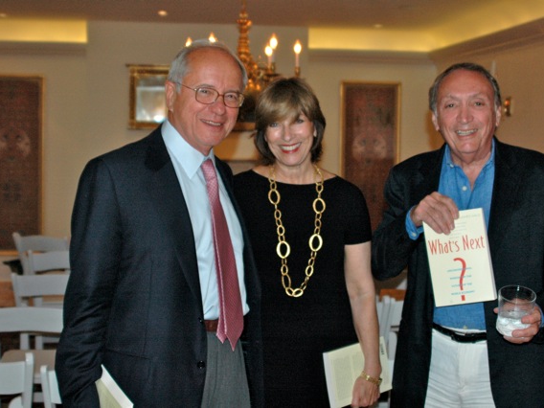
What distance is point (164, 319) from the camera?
170cm

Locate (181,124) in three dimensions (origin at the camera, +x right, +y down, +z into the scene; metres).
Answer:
(-0.28, -0.24, 1.90)

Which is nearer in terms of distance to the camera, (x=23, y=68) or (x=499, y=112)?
(x=499, y=112)

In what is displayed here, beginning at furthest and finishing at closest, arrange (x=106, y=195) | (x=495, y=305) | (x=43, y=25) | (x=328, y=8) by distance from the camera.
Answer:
(x=43, y=25)
(x=328, y=8)
(x=495, y=305)
(x=106, y=195)

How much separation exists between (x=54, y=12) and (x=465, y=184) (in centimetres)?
697

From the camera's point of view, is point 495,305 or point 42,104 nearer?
point 495,305

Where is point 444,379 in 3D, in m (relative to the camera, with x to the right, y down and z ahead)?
(0.56, 0.57, 2.00)

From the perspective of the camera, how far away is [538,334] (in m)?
1.87

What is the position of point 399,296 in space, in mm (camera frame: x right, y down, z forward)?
(1430, 1033, 6945)

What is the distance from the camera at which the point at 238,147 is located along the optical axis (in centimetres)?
846

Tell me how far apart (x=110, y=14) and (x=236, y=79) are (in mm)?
6470

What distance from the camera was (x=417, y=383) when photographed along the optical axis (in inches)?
80.8

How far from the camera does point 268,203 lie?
7.07 ft

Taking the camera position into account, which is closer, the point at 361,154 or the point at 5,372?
the point at 5,372

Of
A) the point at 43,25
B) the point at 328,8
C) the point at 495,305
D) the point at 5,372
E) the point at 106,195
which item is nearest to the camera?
the point at 106,195

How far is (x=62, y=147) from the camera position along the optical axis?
8.76 metres

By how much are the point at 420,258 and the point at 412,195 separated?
21cm

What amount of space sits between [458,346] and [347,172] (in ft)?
24.0

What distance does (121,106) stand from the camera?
27.8 feet

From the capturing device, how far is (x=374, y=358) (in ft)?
7.11

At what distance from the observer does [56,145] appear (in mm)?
8744

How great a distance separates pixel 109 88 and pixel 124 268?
23.5 feet

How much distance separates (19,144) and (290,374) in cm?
767
